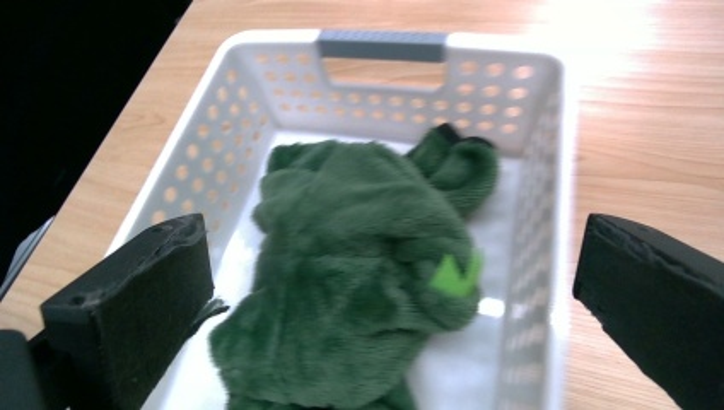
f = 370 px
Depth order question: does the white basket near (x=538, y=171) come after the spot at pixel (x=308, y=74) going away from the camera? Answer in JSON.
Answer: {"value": false}
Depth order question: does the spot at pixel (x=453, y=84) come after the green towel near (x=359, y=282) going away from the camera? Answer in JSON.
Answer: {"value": true}
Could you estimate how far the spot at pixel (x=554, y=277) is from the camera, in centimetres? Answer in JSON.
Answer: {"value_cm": 14.2}
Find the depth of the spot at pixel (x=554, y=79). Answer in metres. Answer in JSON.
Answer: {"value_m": 0.192}
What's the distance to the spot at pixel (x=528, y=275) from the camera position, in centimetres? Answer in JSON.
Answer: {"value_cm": 17.9}
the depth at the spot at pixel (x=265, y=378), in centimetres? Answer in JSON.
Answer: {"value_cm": 18.3}
